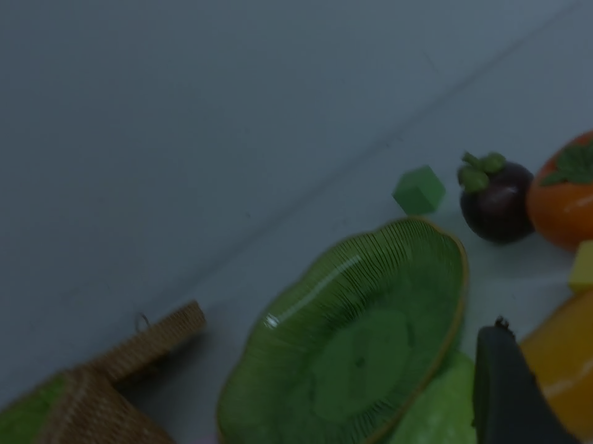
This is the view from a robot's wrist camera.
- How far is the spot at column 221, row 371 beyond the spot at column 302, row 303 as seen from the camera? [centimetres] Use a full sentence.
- Relative to the spot at column 302, row 303, the spot at column 221, row 371 is further back by 8.1 centimeters.
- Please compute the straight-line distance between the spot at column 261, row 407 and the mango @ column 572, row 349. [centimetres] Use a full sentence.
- The segment joining the spot at column 261, row 407 and the mango @ column 572, row 349 has a length of 29.3 centimeters.
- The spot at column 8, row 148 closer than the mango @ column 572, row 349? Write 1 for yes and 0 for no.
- 0
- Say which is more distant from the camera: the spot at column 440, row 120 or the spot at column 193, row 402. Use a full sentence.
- Between the spot at column 440, row 120 and the spot at column 193, row 402, the object deeper in the scene is the spot at column 440, row 120.
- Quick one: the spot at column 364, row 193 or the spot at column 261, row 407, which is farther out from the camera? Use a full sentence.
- From the camera's viewpoint, the farther of the spot at column 261, row 407 and the spot at column 364, row 193 is the spot at column 364, row 193.
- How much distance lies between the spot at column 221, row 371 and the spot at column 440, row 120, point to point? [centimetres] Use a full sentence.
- The estimated distance from the spot at column 440, row 120 to the spot at column 221, row 371 is 40.6 centimeters.
